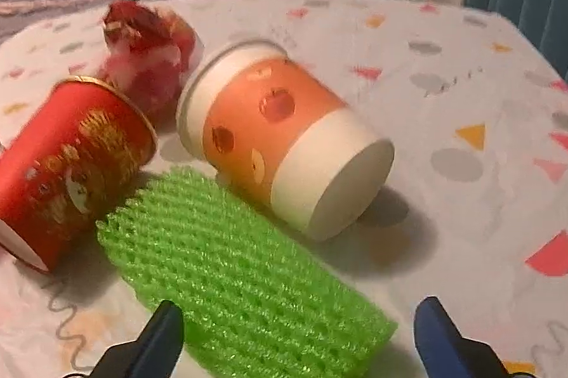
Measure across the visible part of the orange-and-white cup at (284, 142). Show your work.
Physical size: about 9.6 cm
Edge pixels: (199, 70), (363, 209)
Size in the image = sqrt((363 - 199)^2 + (209 - 70)^2) = 215 px
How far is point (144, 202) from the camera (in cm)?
15.9
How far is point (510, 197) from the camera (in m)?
0.19
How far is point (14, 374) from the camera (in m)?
0.12
